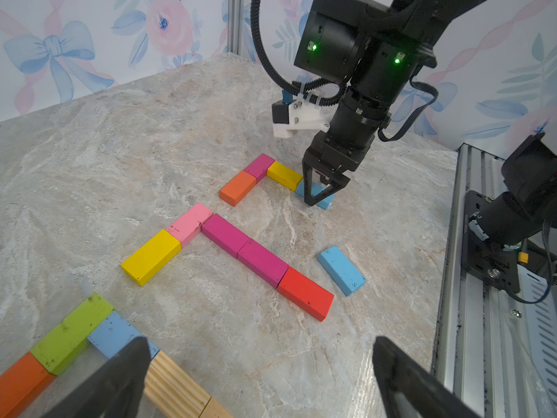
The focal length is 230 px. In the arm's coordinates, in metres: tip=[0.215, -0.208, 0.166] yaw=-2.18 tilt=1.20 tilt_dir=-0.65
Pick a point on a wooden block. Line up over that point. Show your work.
Wooden block: at (174, 387)
Going straight down, the gripper lands at: (241, 395)
Gap right in the picture ≈ -0.058 m
Gap up in the picture ≈ 0.004 m
Picture right, in the arm's axes = (cos(yaw), sin(yaw)) = (cos(-2.18), sin(-2.18)) = (-0.572, -0.820)
Picture up, in the arm's axes = (-sin(yaw), cos(yaw)) = (0.820, -0.572)
Move = gap right × picture right + gap up × picture up = -0.058 × (-0.572, -0.820) + 0.004 × (0.820, -0.572) = (0.036, 0.045) m
Goal = tip + move = (0.215, -0.208) + (0.036, 0.045) = (0.251, -0.163) m
Distance to move = √(0.036² + 0.045²) = 0.058 m
Lined up to begin with (within 0.02 m)? 0.058 ≥ 0.02, so no
